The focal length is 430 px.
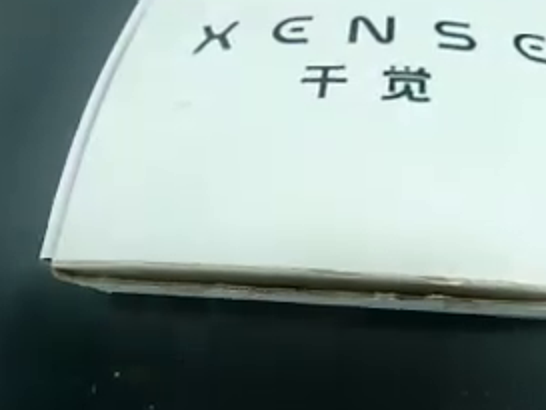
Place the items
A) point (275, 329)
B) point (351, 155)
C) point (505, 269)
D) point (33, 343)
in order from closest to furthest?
point (505, 269)
point (351, 155)
point (275, 329)
point (33, 343)

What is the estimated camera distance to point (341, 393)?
0.124 meters

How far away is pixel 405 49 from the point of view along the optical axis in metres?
0.122

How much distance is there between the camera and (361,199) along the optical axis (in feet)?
0.343

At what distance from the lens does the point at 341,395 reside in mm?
124

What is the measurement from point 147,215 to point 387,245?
67 millimetres

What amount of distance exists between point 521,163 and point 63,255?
0.443 feet

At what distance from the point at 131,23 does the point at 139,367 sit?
0.136m

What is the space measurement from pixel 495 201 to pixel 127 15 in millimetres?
240

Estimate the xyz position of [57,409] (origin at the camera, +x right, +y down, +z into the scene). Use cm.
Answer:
(-9.6, 7.7, 14.6)

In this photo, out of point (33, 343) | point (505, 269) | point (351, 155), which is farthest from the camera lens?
point (33, 343)

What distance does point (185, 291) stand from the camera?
0.441ft

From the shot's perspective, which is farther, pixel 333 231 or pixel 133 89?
pixel 133 89

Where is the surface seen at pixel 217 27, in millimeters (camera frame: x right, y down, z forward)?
(-22, -65, 144)

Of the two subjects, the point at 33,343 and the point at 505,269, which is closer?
the point at 505,269

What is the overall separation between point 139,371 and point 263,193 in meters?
0.086

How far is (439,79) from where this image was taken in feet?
0.378

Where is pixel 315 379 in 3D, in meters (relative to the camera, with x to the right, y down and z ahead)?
(0.013, 0.056, 0.128)

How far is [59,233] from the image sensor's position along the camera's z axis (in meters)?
0.123

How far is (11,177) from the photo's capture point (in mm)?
206

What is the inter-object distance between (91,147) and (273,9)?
77 millimetres

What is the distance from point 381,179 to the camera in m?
0.106
